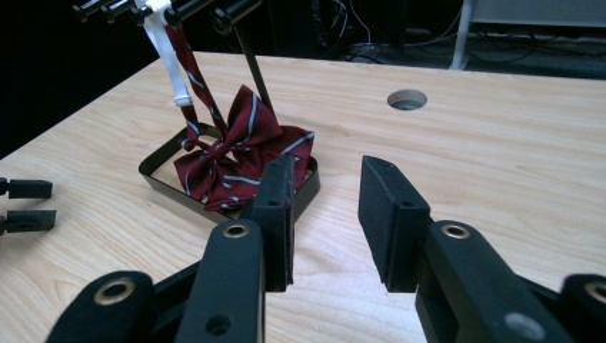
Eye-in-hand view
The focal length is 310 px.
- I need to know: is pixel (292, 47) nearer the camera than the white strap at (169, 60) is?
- no
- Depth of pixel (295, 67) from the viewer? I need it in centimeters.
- I'd estimate 52.5 centimeters.
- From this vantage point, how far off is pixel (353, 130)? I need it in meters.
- I'd say 0.377 meters.
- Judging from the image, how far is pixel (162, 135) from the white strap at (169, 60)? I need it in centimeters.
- approx 21.4 centimeters
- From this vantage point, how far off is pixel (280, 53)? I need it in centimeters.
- 159.1 centimeters, roughly.
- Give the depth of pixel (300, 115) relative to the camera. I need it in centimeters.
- I'd say 42.1 centimeters.
